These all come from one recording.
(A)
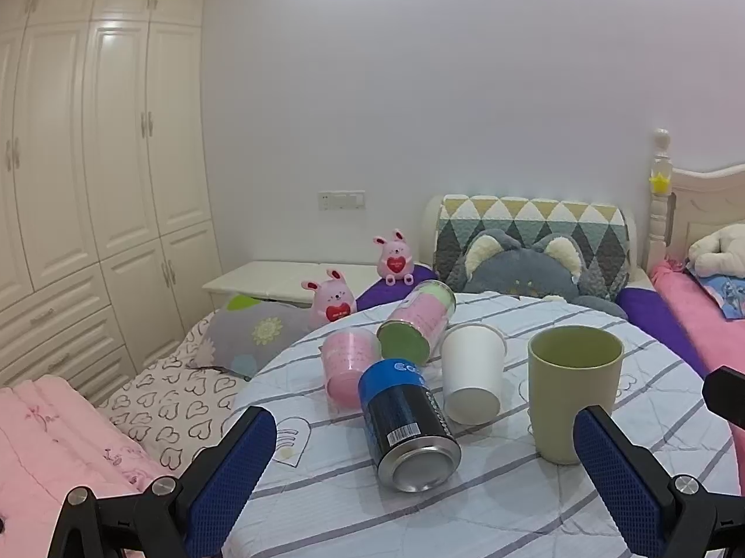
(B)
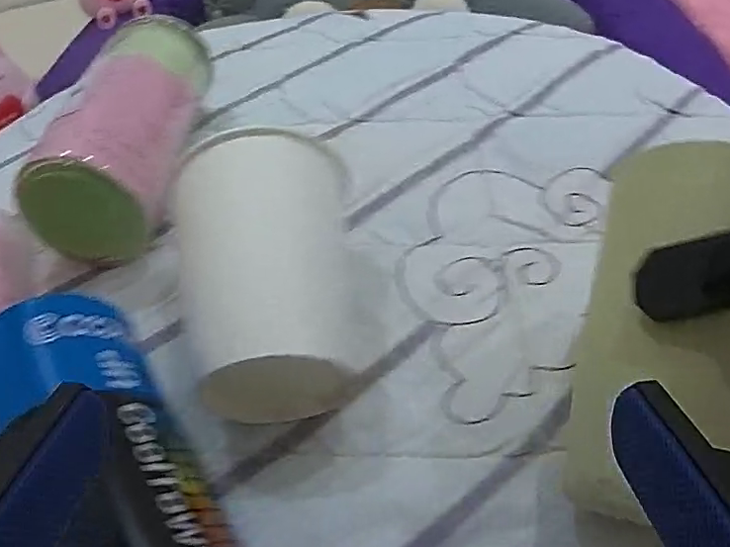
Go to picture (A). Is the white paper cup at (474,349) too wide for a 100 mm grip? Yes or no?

no

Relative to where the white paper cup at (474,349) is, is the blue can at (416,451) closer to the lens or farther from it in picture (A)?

closer

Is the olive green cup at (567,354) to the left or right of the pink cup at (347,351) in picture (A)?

right

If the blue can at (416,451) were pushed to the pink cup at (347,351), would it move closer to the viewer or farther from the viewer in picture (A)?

farther

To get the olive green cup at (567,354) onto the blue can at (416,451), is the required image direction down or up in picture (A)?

down

